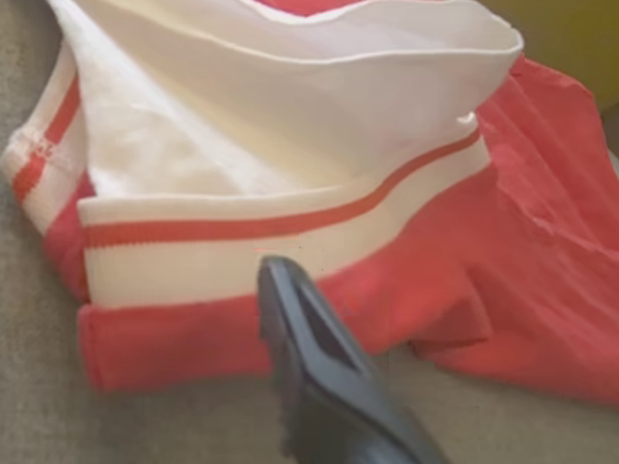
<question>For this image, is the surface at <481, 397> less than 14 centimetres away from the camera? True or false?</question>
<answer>False.</answer>
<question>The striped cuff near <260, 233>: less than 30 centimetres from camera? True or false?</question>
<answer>True.</answer>
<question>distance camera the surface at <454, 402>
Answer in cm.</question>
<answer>20.3</answer>
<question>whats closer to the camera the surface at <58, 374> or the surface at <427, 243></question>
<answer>surface at <58, 374></answer>
